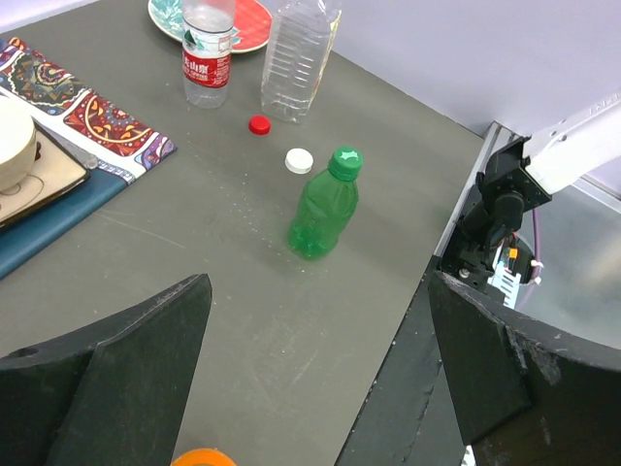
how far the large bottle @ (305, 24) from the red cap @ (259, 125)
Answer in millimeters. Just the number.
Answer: 154
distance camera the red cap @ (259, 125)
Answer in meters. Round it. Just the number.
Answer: 0.57
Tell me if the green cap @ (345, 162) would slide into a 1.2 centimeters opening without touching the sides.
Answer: no
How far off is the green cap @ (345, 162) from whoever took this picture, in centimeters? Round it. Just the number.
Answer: 36
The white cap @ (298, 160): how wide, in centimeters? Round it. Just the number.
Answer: 4
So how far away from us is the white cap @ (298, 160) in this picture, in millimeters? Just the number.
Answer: 550
